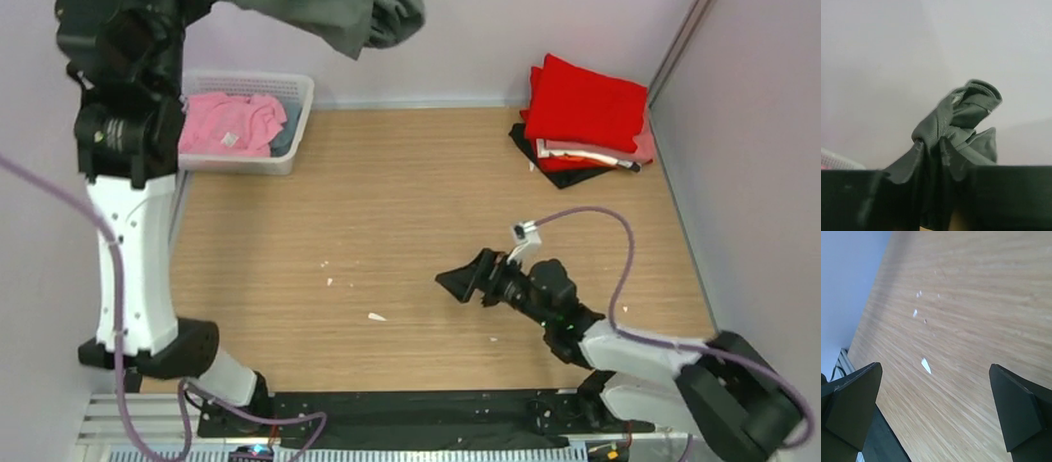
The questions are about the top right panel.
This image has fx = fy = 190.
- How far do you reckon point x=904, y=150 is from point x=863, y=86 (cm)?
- My estimate is 26.6 centimetres.
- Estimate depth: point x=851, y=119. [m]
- Close to 0.607 metres.
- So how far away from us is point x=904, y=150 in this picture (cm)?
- Approximately 68.3 centimetres.
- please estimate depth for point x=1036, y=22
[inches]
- I'd say 20.0 inches.
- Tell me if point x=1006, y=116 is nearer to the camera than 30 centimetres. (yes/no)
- No
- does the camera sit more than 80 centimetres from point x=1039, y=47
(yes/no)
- No
